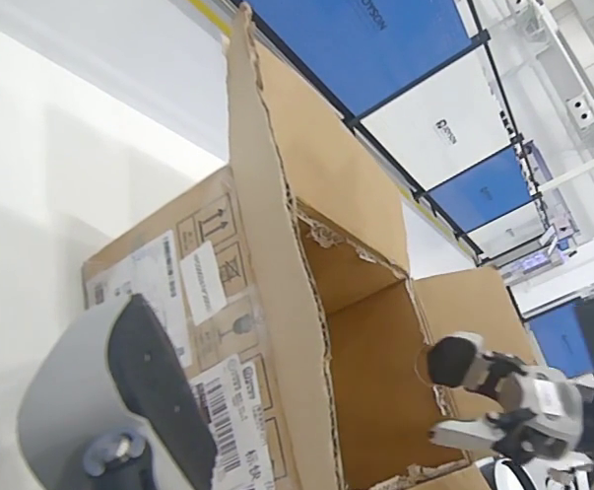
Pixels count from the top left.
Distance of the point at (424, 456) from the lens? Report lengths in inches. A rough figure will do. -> 19in
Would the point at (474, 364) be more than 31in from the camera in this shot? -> No
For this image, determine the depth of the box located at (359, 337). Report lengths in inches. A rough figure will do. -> 22in
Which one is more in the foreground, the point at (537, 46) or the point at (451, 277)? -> The point at (451, 277)
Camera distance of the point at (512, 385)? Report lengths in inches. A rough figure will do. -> 14in
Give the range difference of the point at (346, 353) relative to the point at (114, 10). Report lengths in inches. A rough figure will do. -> -49in
